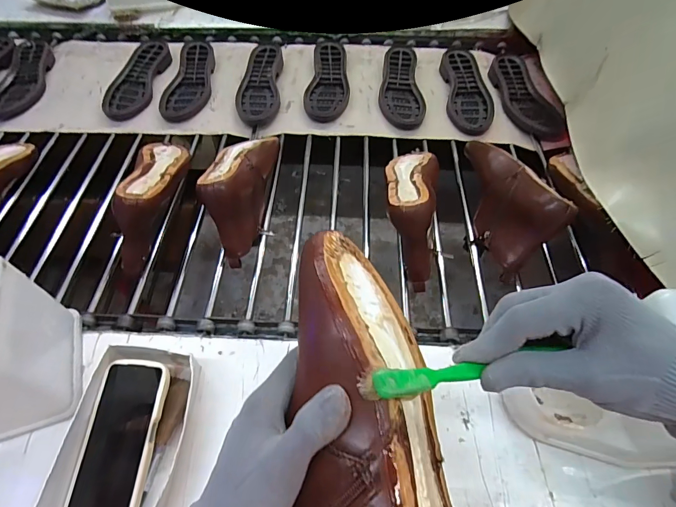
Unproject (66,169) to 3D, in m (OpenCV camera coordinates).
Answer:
(-0.542, -0.167, 0.745)

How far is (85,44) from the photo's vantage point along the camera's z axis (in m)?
1.000

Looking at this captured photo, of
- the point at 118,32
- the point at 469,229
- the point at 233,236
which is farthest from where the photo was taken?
the point at 118,32

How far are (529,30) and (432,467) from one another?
0.986 meters

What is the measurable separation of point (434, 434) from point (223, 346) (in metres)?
0.327

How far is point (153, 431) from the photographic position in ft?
1.319

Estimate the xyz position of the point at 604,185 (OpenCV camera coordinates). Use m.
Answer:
(0.391, -0.100, 0.597)

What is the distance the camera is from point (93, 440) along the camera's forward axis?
1.372 ft

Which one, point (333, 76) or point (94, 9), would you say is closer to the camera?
point (333, 76)

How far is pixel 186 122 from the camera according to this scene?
0.821 metres

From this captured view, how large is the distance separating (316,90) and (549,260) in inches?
23.02

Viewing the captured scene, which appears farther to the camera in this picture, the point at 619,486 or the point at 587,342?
the point at 619,486

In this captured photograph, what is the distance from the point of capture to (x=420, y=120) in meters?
0.822

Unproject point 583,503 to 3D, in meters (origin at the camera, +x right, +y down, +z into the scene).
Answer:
(0.258, 0.265, 0.428)

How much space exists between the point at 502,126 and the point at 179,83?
2.371ft

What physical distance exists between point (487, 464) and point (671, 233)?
376 millimetres

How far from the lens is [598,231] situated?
59.9 centimetres

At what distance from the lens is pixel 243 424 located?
24.4cm

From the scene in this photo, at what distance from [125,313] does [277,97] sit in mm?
554

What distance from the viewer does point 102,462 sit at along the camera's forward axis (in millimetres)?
420

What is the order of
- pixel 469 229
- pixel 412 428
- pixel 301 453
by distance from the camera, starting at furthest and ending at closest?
pixel 469 229, pixel 412 428, pixel 301 453

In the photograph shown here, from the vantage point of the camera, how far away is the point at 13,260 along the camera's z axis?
2.009 ft

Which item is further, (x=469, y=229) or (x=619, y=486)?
(x=469, y=229)
